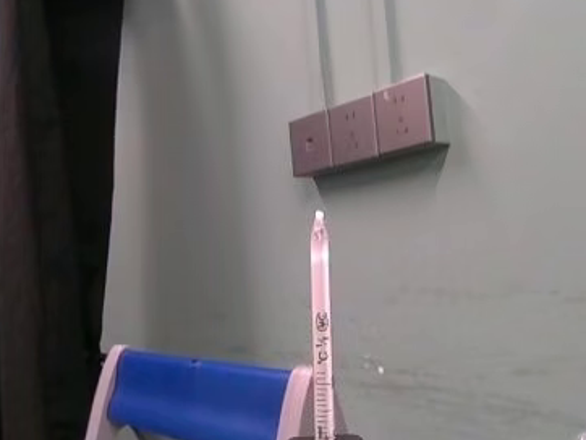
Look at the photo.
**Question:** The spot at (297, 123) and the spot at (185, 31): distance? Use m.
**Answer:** Approx. 0.447 meters.

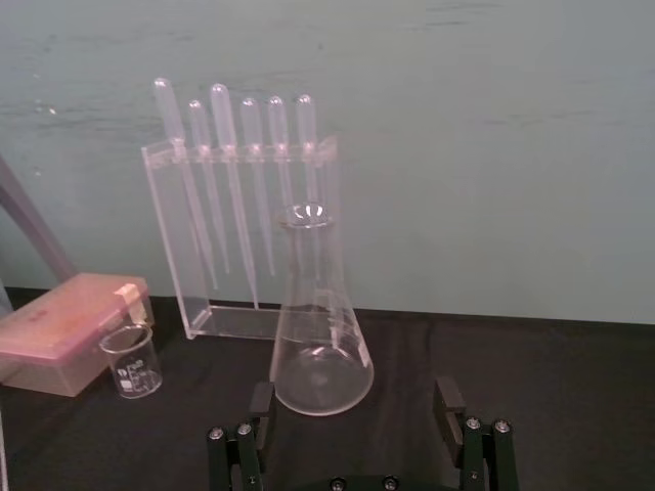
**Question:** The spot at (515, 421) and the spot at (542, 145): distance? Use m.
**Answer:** Approx. 0.413 meters.

